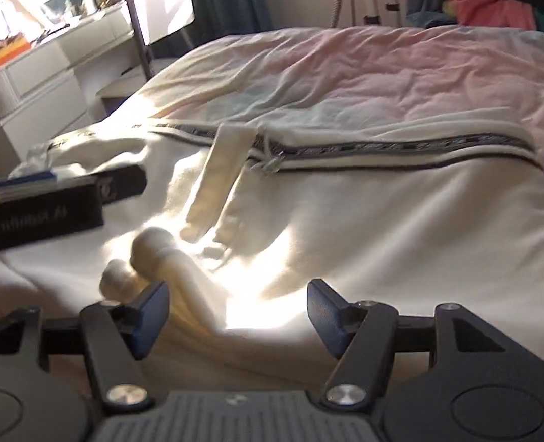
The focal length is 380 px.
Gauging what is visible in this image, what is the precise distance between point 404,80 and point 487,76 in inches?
4.75

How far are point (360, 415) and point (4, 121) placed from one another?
1.297m

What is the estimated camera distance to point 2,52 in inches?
36.40

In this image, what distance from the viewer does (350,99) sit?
458 mm

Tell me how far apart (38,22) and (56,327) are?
1.724 meters

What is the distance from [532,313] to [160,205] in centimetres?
32.5

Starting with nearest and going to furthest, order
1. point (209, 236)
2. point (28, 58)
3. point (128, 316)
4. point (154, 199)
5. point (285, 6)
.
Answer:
point (128, 316), point (209, 236), point (154, 199), point (28, 58), point (285, 6)

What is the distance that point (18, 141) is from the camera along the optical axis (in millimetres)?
1017

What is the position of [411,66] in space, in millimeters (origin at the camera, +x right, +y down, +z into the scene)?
(207, -219, 487)

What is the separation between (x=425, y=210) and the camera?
10.21 inches

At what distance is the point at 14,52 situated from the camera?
96.1 centimetres

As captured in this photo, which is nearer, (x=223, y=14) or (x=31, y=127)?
(x=31, y=127)

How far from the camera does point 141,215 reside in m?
0.347

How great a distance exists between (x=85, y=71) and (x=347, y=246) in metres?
1.619

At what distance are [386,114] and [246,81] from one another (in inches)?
8.73

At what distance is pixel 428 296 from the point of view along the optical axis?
21.6 cm

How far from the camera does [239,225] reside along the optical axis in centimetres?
30.0

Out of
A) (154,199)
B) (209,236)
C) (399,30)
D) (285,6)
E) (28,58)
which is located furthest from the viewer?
(285,6)

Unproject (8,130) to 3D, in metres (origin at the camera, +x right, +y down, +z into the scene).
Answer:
(-0.848, -0.286, 0.975)

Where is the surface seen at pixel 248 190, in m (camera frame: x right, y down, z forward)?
(-0.020, -0.026, 0.319)

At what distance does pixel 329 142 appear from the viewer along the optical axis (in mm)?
332

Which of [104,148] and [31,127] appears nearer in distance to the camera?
[104,148]

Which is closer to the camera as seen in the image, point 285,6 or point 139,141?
point 139,141
